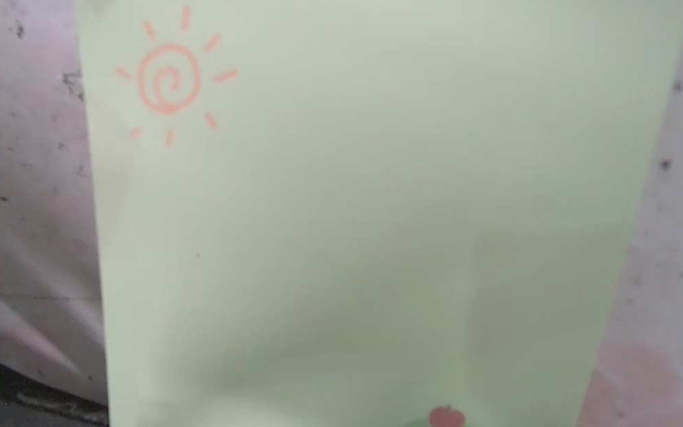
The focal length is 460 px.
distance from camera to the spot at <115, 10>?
2.7 in.

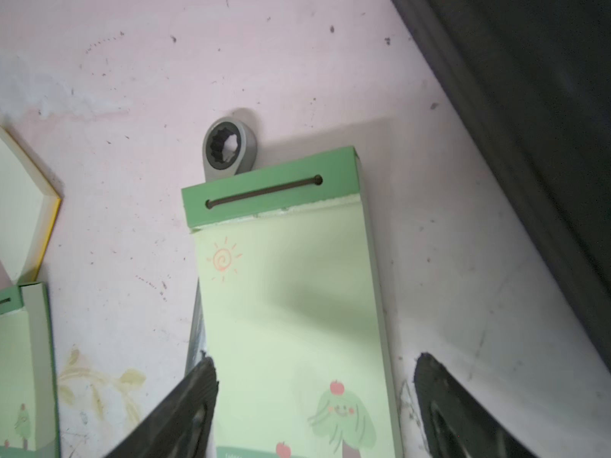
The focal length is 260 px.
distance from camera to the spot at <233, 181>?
4.9 in.

